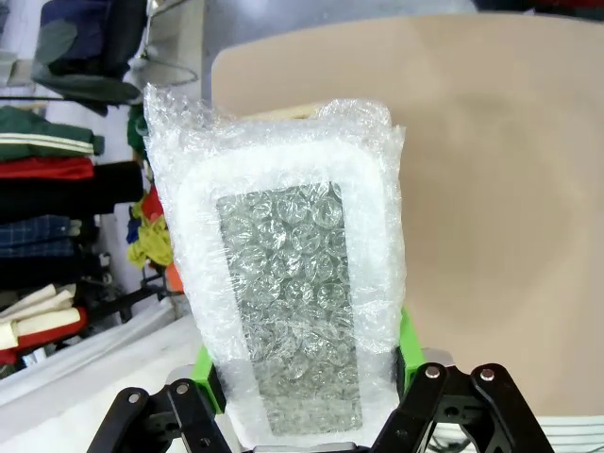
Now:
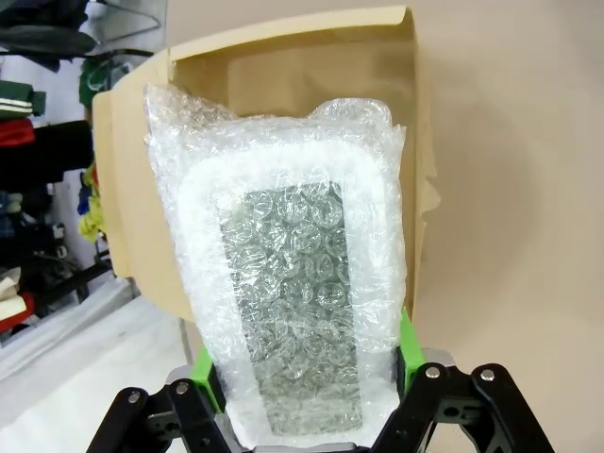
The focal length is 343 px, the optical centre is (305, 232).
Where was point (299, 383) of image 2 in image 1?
moved
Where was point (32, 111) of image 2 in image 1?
[93, 152]
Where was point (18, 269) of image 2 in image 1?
[73, 285]
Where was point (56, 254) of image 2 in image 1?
[102, 279]
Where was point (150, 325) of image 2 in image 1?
[190, 341]
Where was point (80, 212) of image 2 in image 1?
[129, 241]
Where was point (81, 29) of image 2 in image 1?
[125, 79]
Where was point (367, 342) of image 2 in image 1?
moved
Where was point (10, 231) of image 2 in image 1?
[70, 251]
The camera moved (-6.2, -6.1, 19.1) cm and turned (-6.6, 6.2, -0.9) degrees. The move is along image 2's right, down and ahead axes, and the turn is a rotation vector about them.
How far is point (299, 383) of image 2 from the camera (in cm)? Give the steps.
Same point in image 1: it moved, so can't triangulate
Depth by eye ≈ 11.8 cm
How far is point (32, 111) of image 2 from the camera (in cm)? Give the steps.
Same point in image 1: (93, 152)
Lens distortion: too large to triangulate
Depth by eye ≈ 75.0 cm
